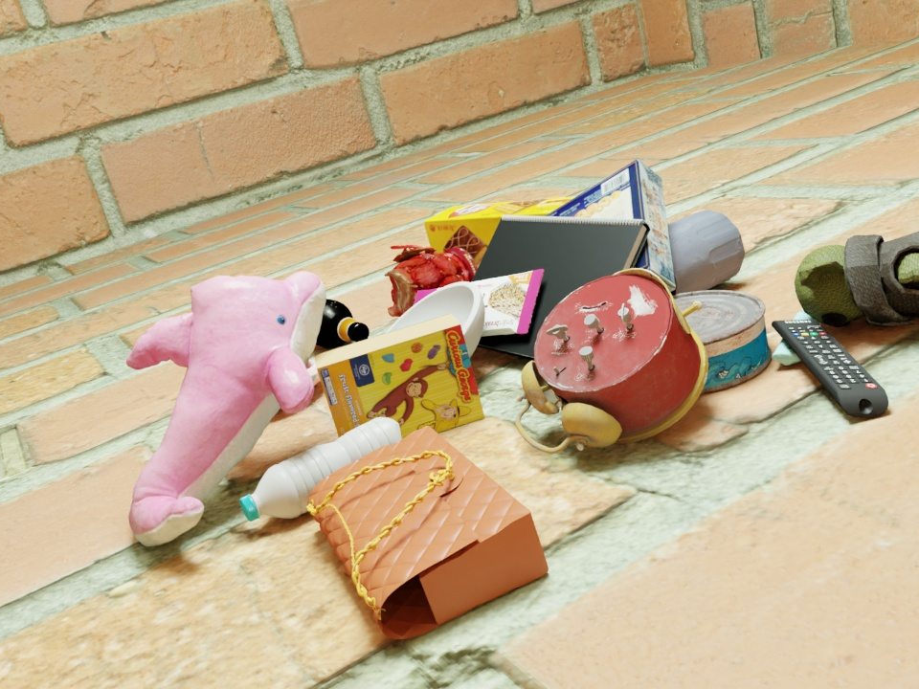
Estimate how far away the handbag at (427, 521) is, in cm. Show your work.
Opposite edges: (356, 593), (526, 509)
Real size across the view ≈ 12.6 cm
Apparent size = √((526 - 356)² + (593 - 509)²) = 190 px
Focal length ≈ 880 px
Depth = focal length · real size / apparent size = 880 · 12.6 / 190 = 58.4 cm
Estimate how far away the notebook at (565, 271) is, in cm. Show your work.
Opposite edges: (479, 263), (635, 263)
Real size across the view ≈ 15.3 cm
Apparent size = 635 - 479 = 156 px
Depth = focal length · real size / apparent size = 880 · 15.3 / 156 = 86.3 cm
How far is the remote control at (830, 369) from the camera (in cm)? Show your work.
Opposite edges: (785, 320), (877, 417)
Real size across the view ≈ 10.1 cm
Apparent size = √((877 - 785)² + (417 - 320)²) = 134 px
Depth = focal length · real size / apparent size = 880 · 10.1 / 134 = 66.3 cm
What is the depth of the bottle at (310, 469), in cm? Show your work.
Opposite edges: (243, 512), (401, 433)
Real size across the view ≈ 14.0 cm
Apparent size = √((401 - 243)² + (512 - 433)²) = 177 px
Depth = focal length · real size / apparent size = 880 · 14.0 / 177 = 69.6 cm
